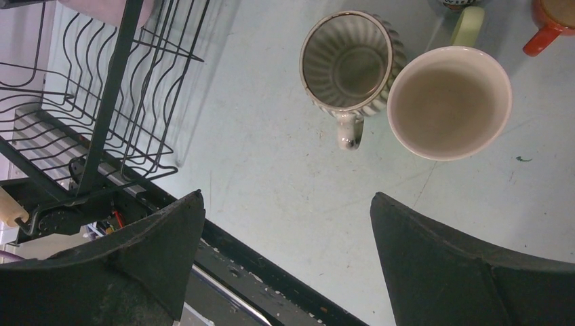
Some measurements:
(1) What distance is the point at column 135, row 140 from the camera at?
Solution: Roughly 0.478 metres from the viewpoint.
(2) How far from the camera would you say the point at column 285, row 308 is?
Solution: The camera is 0.404 metres from the point at column 285, row 308.
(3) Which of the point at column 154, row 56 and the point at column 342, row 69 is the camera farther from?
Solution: The point at column 154, row 56 is farther.
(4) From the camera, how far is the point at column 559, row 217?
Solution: 0.272 metres.
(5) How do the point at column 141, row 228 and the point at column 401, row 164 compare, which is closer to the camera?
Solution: The point at column 141, row 228 is in front.
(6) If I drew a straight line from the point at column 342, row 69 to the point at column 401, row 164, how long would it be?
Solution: I get 0.125 metres.
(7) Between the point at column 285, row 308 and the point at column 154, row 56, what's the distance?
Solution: ~0.414 metres
